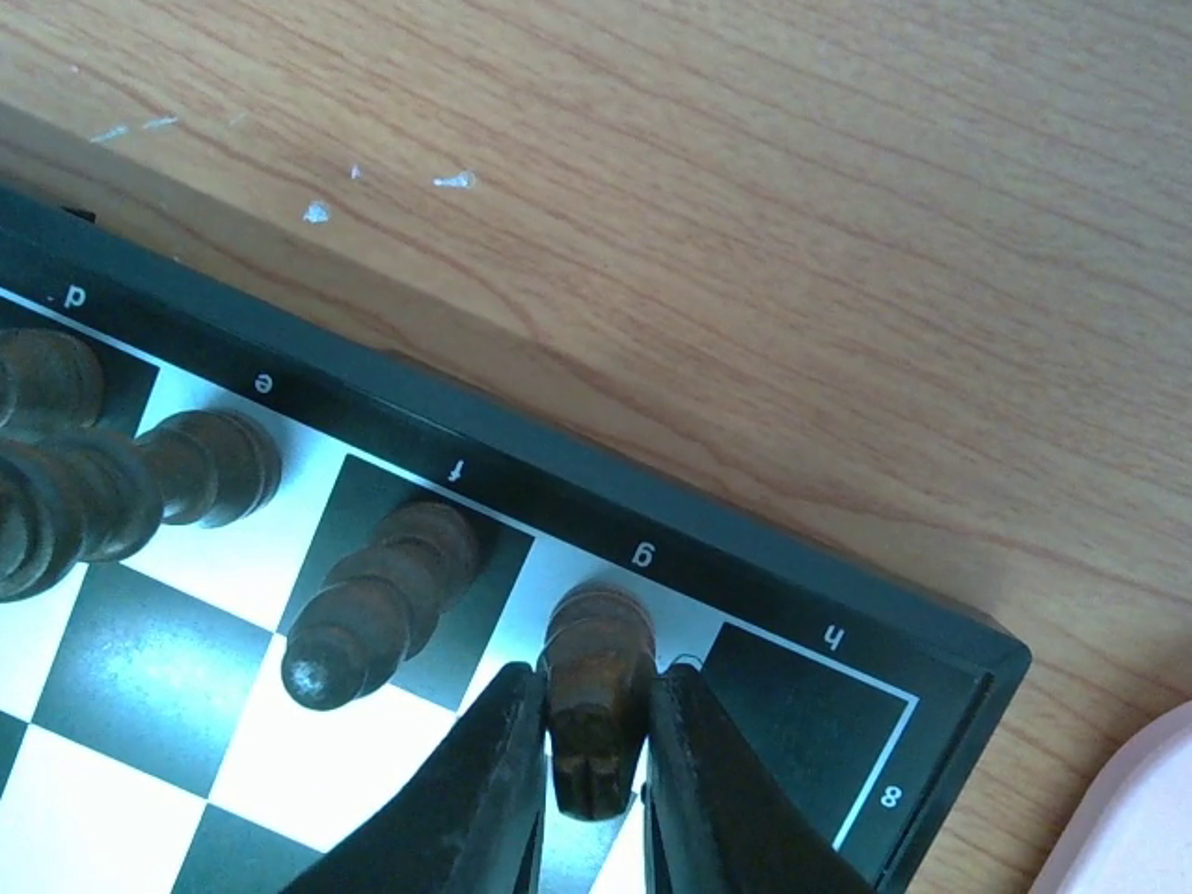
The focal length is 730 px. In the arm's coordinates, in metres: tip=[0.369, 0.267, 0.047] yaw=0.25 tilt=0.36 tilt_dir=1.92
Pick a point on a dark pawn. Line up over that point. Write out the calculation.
Dark pawn: pixel (369, 619)
Spot straight below the gripper: (605, 704)
Gap right in the image: about -0.023 m
Gap up in the image: about 0.017 m
Image right, in the arm's axes = (cos(yaw), sin(yaw)) = (cos(0.25), sin(0.25)) = (0.969, 0.247)
Image up, in the arm's axes = (-sin(yaw), cos(yaw)) = (-0.247, 0.969)
Move = gap right * image right + gap up * image up = -0.023 * (0.969, 0.247) + 0.017 * (-0.247, 0.969) = (-0.026, 0.011) m
Goal = tip + move = (0.369, 0.267) + (-0.026, 0.011) = (0.343, 0.278) m
Distance to move = sqrt((-0.026)^2 + 0.011^2) = 0.028 m
Lined up to begin with (within 0.02 m)? 0.028 >= 0.02, so no
